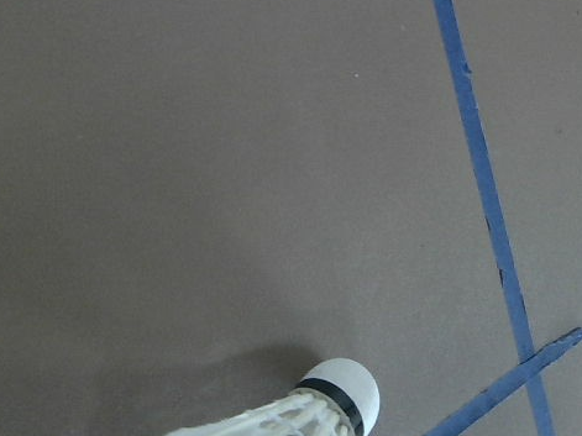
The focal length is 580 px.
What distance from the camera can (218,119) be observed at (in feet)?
0.612

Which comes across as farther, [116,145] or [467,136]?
[467,136]

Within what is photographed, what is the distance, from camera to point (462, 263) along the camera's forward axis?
240mm

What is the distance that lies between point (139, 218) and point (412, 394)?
12.8cm

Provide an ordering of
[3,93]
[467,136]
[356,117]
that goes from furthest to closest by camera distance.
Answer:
[467,136] > [356,117] > [3,93]

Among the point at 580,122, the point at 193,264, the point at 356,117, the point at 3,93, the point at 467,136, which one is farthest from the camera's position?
the point at 580,122

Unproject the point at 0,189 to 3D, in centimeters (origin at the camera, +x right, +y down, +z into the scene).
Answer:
(-7.7, -0.8, 15.9)

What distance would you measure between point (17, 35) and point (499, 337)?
215 mm

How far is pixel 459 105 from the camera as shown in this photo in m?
0.234

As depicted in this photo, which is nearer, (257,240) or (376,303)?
(257,240)

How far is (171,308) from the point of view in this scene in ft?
0.597

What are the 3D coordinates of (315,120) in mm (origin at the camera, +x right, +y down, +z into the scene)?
(9, -34, 203)

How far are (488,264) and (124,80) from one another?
0.165 meters

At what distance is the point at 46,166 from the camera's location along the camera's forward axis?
0.537ft

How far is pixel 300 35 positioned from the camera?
199mm

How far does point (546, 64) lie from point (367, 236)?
0.412 feet

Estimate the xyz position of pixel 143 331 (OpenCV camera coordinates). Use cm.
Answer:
(-4.4, 3.4, 17.9)

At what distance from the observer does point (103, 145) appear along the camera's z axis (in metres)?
0.170

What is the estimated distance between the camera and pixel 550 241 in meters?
0.265

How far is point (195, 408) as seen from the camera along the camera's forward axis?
0.188 meters

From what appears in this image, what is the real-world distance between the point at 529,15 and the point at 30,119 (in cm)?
21.0

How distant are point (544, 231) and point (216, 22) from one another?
0.573ft
